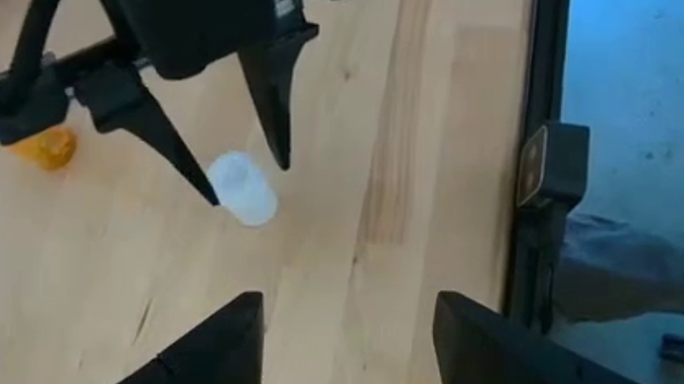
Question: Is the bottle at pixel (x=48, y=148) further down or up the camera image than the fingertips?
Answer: up

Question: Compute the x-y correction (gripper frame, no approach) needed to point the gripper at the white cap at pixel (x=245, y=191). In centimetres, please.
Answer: 4.4 centimetres to the left / 3.6 centimetres down

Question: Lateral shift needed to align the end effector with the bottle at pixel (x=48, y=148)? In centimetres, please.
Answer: 20.3 centimetres to the left

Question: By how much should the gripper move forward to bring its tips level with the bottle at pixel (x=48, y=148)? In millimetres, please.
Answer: approx. 305 millimetres

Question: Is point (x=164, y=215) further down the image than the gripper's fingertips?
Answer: no

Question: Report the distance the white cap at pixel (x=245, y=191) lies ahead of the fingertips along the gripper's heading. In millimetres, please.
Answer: approx. 225 millimetres

